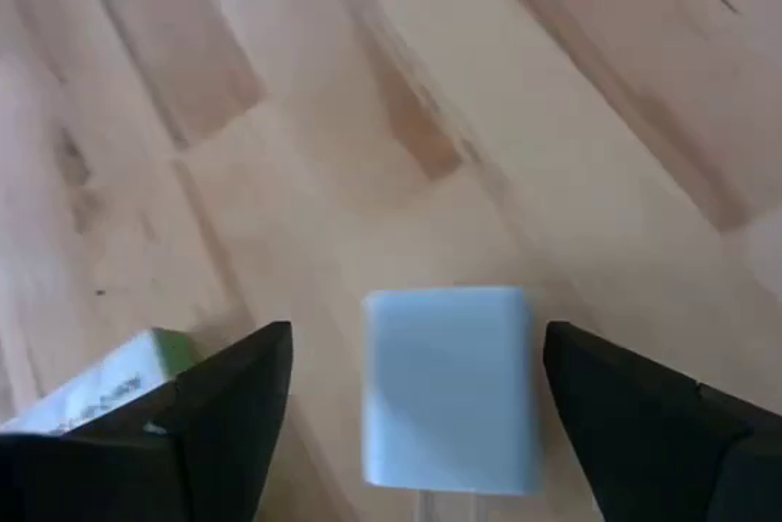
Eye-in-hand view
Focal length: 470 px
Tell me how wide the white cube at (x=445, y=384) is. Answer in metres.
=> 0.038 m
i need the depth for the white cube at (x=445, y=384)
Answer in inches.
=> 4.1 in
